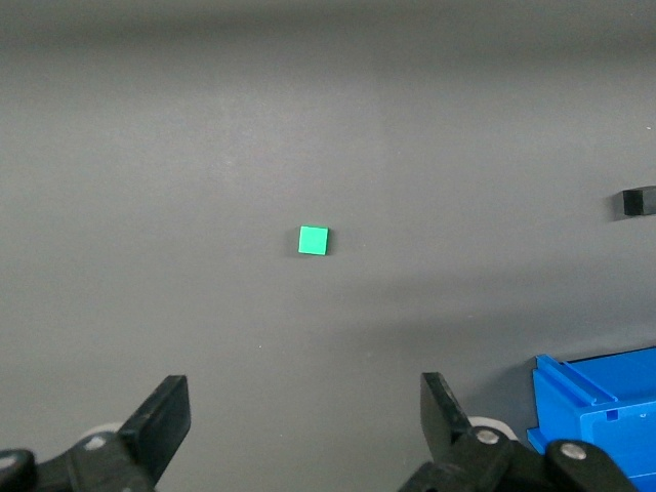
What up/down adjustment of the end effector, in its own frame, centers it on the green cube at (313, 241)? Move the gripper 0.041 meters up.
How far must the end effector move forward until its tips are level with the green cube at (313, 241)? I'd say 0.378 meters.
